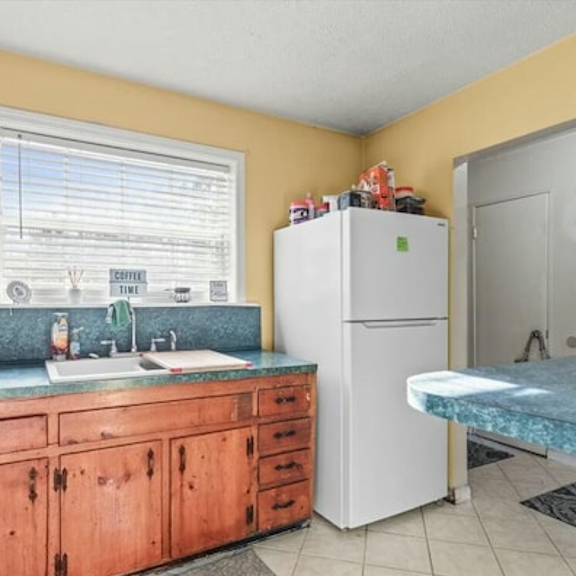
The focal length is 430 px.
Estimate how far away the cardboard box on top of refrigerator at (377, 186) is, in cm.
245.5
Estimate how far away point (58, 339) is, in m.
2.19
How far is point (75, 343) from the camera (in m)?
2.25
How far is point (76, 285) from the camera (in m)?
2.29
